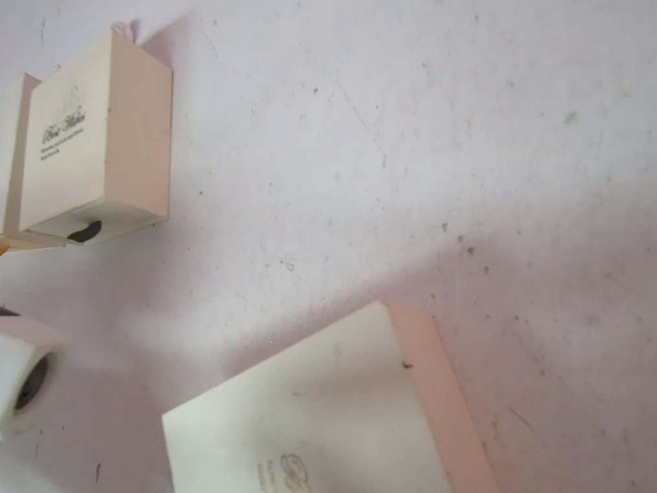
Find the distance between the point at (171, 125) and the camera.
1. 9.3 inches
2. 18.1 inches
1

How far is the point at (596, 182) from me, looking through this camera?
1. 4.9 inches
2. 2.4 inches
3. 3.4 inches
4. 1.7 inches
1

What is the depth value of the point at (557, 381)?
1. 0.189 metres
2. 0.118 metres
2

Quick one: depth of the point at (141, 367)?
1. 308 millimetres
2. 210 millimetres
2

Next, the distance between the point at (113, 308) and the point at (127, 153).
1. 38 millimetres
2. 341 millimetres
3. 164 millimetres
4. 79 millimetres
4

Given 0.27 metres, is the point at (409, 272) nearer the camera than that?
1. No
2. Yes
2

